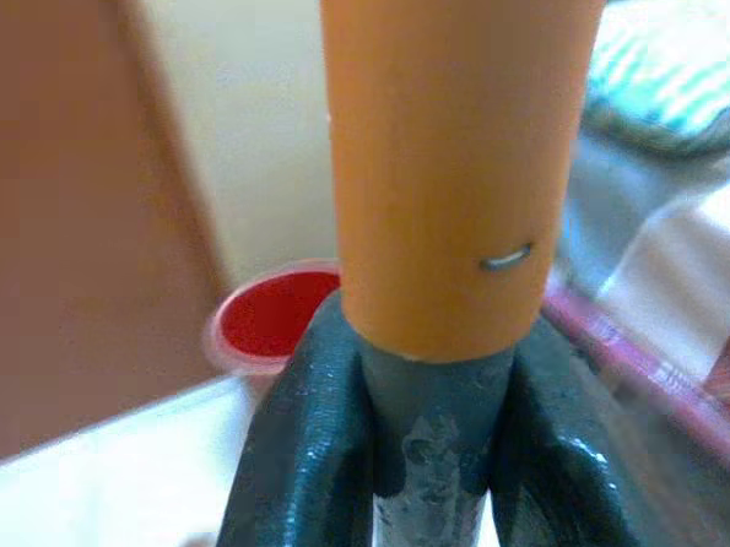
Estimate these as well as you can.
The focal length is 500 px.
closer: pixel x=614, y=296 or pixel x=398, y=458:
Pixel x=398, y=458.
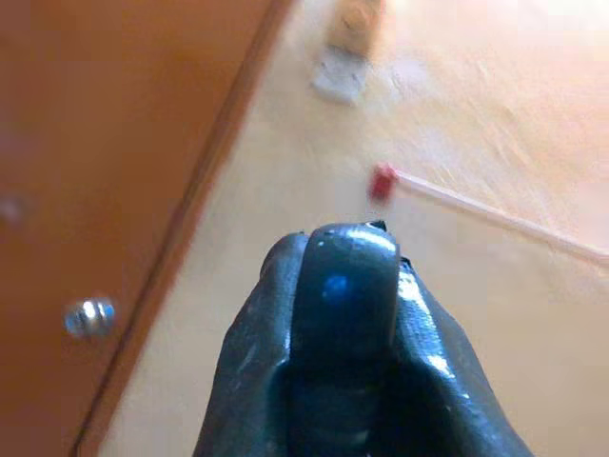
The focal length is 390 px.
closer: pixel x=347, y=359 or pixel x=478, y=92:
Pixel x=347, y=359.
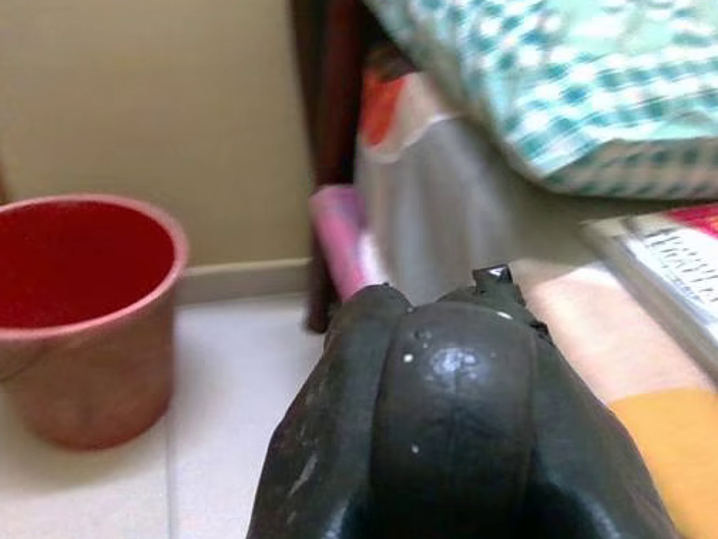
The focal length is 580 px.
closer: pixel x=91, y=495 or pixel x=489, y=486:
Pixel x=489, y=486.
